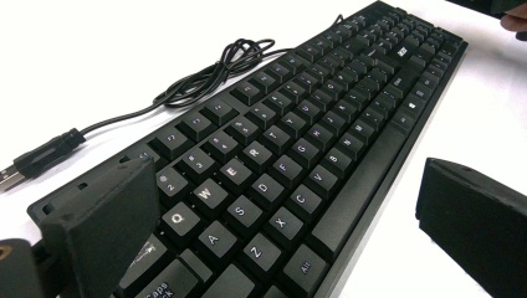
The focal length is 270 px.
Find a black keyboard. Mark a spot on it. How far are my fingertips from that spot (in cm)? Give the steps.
Where the fingertips would meet: pixel (286, 166), depth ≈ 11.4 cm
Black keyboard: pixel (279, 159), depth ≈ 16.0 cm
Forward = object depth - fingertip depth = 16.0 - 11.4 = 4.6 cm
Right of the fingertips ≈ 0.0 cm
Down from the fingertips ≈ -0.1 cm
Total distance = sqrt(forward^2 + right^2 + down^2) = sqrt(4.6^2 + 0.0^2 + (-0.1)^2) = 4.6 cm
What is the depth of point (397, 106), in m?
0.222
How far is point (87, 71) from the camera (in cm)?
21.1
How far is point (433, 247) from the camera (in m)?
0.160
